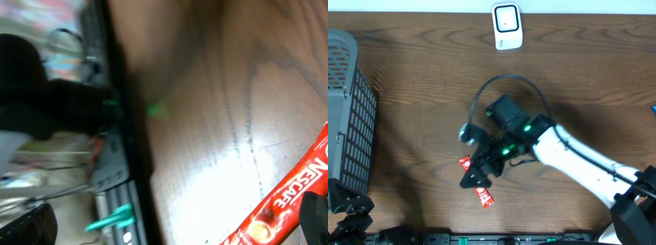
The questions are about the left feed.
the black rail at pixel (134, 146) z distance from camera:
300 mm
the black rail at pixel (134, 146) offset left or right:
46 mm left
